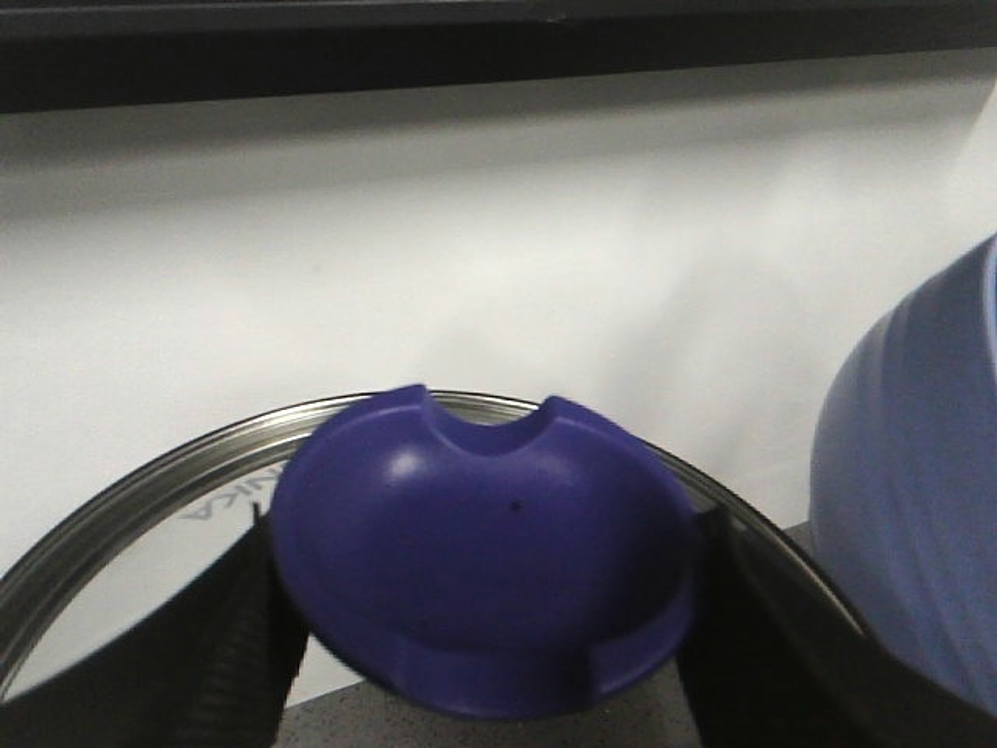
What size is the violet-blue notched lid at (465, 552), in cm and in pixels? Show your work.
Actual size ~ 5.6 cm
Opposite edges: (272, 537), (693, 571)
Size in pixels = sqrt((693 - 272)**2 + (571 - 537)**2) = 422 px
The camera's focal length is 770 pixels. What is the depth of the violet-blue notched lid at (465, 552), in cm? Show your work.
Distance from the camera = focal length * actual size / size in pixels = 770 * 5.6 / 422 = 10.2 cm
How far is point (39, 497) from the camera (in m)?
0.279
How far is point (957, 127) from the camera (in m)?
0.406
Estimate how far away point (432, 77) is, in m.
0.214
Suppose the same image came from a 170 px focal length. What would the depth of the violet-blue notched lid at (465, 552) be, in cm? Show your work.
Distance from the camera = focal length * actual size / size in pixels = 170 * 5.6 / 422 = 2.3 cm
